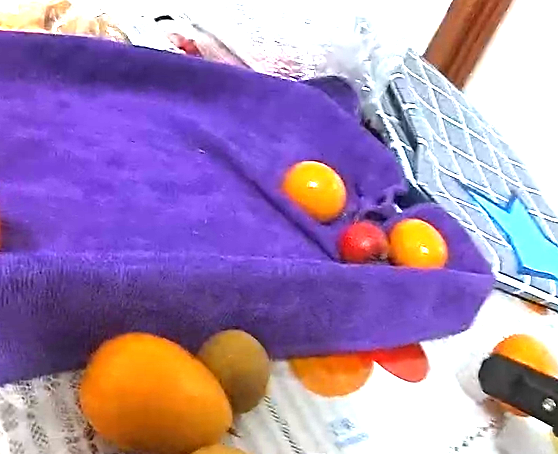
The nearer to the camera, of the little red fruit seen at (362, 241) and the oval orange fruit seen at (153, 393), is the oval orange fruit.
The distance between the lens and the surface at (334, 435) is 159 mm.
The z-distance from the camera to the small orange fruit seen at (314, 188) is 246 mm.
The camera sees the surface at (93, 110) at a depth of 263 mm.
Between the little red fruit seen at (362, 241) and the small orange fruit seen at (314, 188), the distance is 39 mm.
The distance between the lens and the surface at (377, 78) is 411 mm.
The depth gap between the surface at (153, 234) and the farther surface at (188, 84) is 118 mm.
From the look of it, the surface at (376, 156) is 323 mm from the camera.
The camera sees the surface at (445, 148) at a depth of 435 mm.
